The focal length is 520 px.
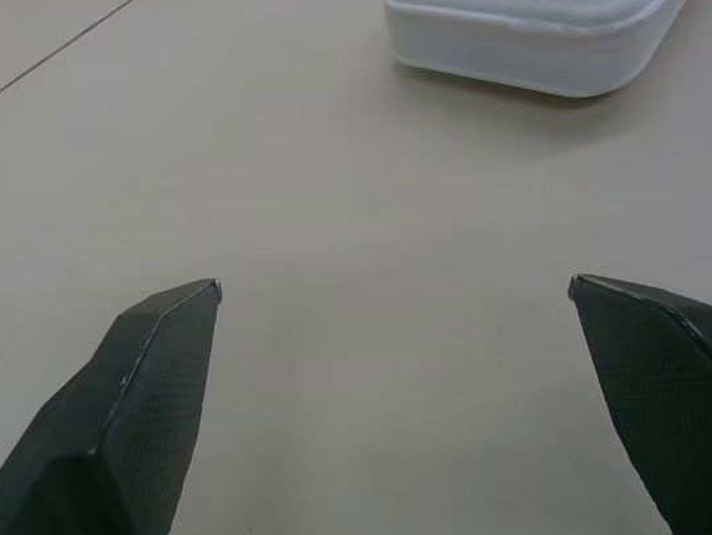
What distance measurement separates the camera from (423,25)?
155mm

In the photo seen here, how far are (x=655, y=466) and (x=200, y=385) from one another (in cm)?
7.2

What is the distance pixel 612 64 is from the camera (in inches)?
5.40

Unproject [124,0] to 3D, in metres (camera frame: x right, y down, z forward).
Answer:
(-0.127, -0.147, 0.273)

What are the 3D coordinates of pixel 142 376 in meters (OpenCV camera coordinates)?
(-0.027, 0.014, 0.065)

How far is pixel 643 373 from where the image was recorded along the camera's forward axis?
79 millimetres

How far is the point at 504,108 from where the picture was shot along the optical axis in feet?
0.540

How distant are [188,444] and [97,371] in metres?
0.023

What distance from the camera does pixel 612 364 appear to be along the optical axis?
0.292 ft

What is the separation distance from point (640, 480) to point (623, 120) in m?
0.107

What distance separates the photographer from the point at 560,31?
134mm

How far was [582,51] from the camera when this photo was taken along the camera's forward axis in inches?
5.32

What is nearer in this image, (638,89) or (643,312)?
(643,312)

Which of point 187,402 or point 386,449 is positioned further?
point 386,449

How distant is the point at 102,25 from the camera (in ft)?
0.873

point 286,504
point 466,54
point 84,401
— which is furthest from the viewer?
point 466,54

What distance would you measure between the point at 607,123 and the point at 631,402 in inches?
3.93

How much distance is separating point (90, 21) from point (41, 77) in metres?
0.043

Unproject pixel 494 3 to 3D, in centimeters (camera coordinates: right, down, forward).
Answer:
(3.8, -7.3, 14.0)

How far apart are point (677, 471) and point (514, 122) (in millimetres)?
116

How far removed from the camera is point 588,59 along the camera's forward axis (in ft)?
0.449

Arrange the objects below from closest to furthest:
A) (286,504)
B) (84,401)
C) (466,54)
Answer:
(84,401) < (286,504) < (466,54)

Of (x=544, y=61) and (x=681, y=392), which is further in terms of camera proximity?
(x=544, y=61)
